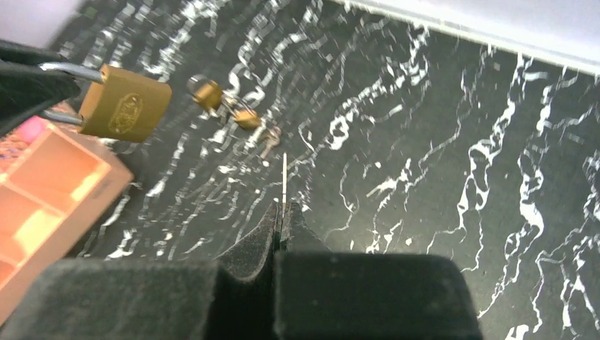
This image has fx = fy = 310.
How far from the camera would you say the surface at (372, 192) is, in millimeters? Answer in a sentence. Seen from the camera, the surface at (372, 192) lies at a depth of 345 mm.
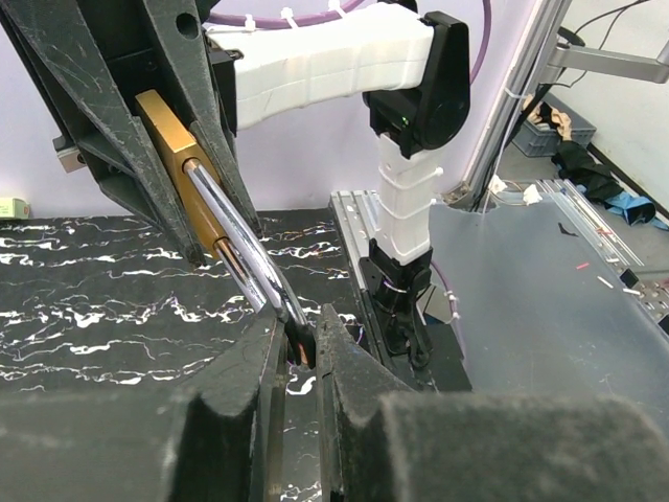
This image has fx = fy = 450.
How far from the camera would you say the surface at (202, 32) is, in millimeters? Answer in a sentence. Seen from the camera, the surface at (202, 32) lies at a depth of 166 mm.
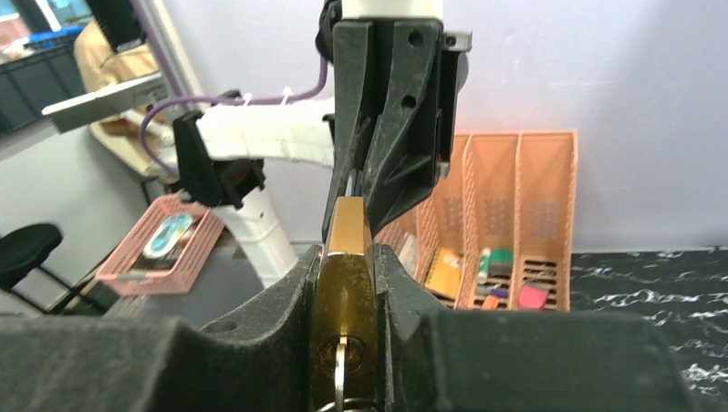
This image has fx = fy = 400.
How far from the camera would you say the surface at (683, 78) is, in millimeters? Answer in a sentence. Seen from the camera, the surface at (683, 78) lies at a depth of 601 mm.
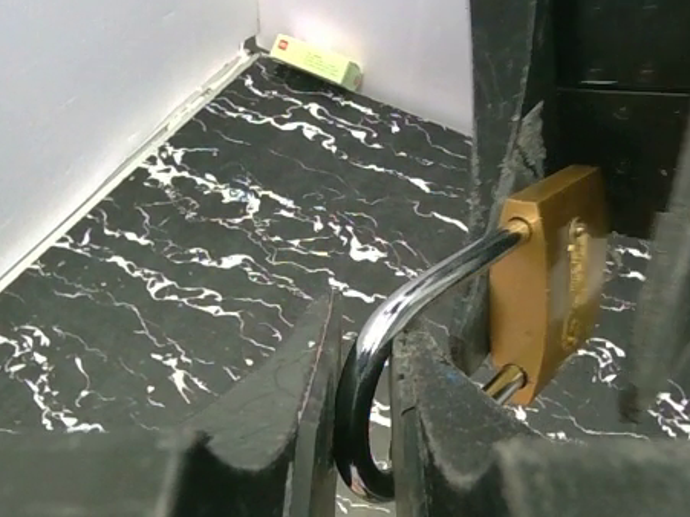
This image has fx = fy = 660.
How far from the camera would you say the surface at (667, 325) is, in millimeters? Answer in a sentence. Seen from the camera, the surface at (667, 325) lies at a depth of 147 mm.
